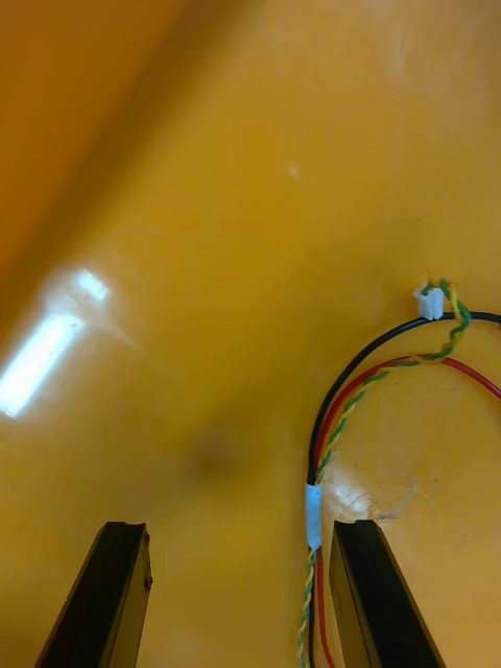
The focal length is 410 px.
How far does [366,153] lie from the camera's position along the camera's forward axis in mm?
95

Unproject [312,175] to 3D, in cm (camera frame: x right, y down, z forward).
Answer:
(1.7, -3.7, 9.7)

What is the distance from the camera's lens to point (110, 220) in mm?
101

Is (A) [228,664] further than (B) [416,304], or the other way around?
(A) [228,664]

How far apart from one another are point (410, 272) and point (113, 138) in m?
0.079

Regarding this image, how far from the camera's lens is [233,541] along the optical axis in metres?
0.134

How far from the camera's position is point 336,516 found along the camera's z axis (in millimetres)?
129

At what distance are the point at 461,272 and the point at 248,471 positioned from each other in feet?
0.265

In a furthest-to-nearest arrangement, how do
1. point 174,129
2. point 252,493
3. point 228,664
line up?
point 228,664
point 252,493
point 174,129

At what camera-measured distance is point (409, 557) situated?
134mm

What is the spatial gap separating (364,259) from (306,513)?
79mm

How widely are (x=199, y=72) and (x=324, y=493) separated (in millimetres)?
118

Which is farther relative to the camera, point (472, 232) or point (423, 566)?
point (423, 566)

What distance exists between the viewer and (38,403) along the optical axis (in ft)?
0.389

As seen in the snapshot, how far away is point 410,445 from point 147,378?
7.9cm

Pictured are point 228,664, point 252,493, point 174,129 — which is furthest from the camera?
point 228,664

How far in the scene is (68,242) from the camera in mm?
103

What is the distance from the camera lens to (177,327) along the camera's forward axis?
11.0cm

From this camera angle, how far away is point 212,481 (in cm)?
12.6

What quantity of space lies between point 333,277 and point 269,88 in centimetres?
4.6

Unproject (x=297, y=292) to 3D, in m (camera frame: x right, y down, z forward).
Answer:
(0.014, -0.011, 0.106)

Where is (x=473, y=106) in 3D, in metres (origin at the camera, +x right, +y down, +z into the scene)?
(0.052, -0.051, 0.091)
